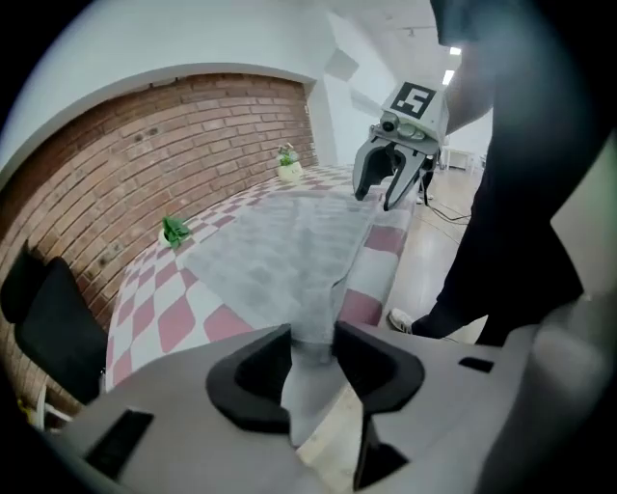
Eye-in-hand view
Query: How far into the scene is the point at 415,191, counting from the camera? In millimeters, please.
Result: 341 millimeters, roughly.
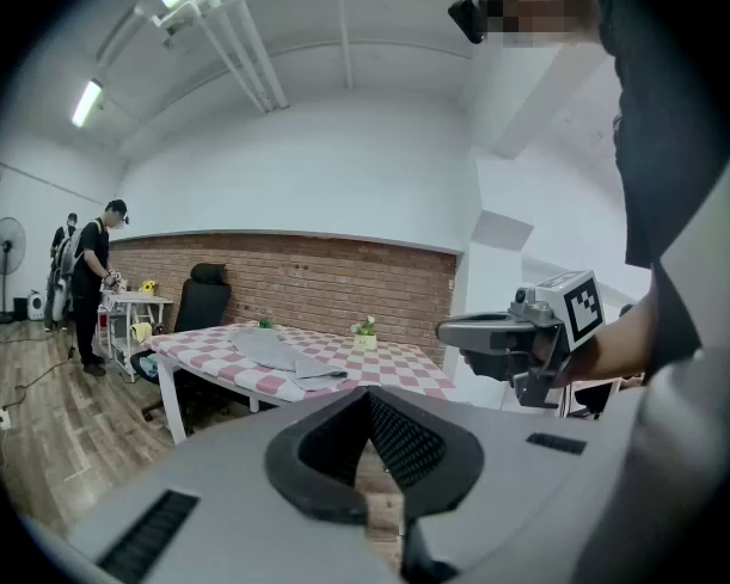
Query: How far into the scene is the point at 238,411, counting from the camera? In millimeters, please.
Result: 1127 millimeters, roughly.
